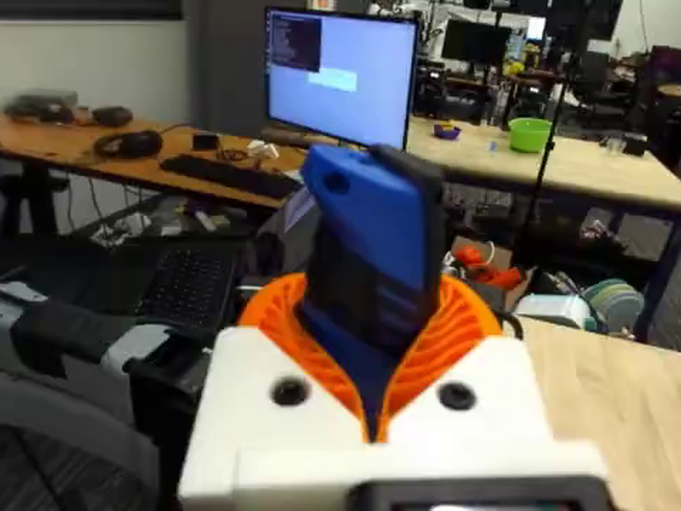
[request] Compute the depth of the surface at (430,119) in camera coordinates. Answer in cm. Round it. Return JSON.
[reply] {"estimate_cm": 287}
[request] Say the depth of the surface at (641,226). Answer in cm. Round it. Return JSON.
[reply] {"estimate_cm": 374}
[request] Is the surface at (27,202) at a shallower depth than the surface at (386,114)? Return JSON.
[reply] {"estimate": false}
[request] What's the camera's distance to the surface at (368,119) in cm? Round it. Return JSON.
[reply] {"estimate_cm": 148}
